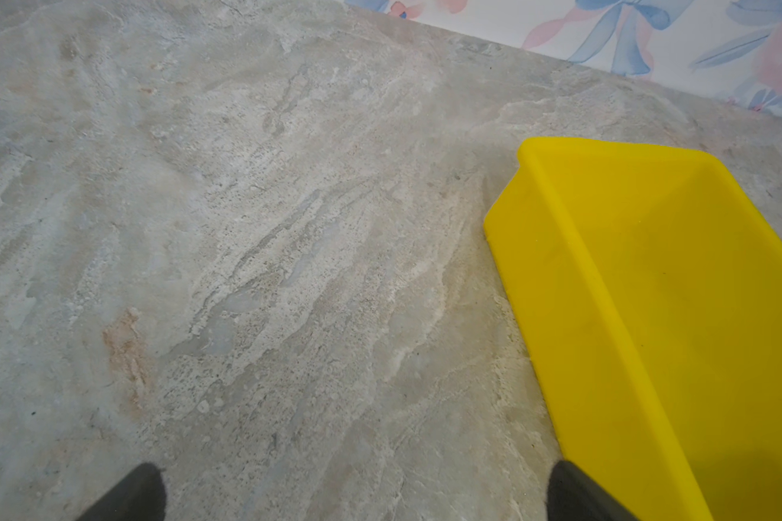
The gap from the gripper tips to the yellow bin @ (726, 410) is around 32.1 centimetres.
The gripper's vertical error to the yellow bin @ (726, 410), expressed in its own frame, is 12.8 centimetres down.
